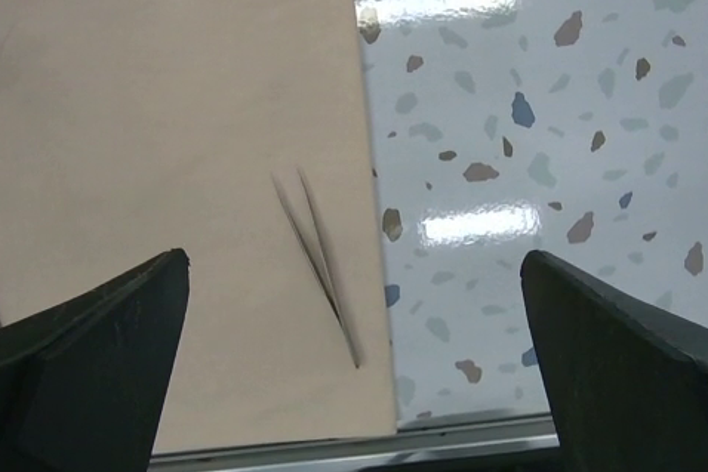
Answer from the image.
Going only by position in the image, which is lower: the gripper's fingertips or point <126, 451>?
point <126, 451>
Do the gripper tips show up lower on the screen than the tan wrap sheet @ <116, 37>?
yes
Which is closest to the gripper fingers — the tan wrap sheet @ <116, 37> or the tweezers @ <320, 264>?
tweezers
